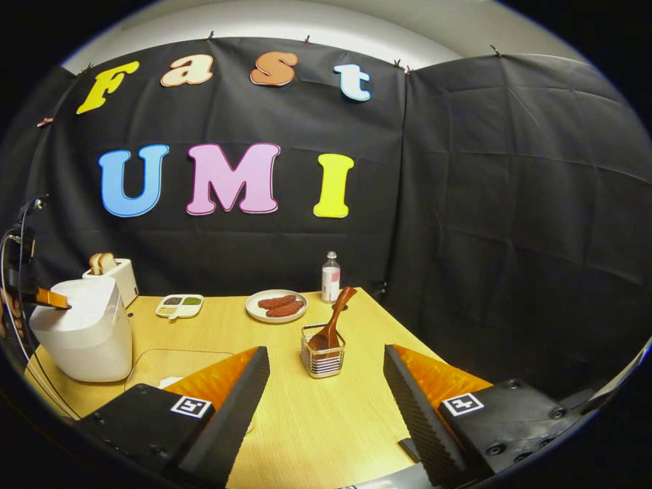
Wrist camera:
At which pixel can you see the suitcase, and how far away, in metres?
This photo doesn't show any suitcase.
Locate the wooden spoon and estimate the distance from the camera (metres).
332,320, 0.46 m
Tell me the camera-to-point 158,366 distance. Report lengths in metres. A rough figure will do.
It's 0.37 m away.
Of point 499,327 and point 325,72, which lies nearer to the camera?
The nearer one is point 499,327.
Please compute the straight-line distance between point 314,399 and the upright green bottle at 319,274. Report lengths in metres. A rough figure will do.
No upright green bottle in view, so I can't say.
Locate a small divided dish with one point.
179,306
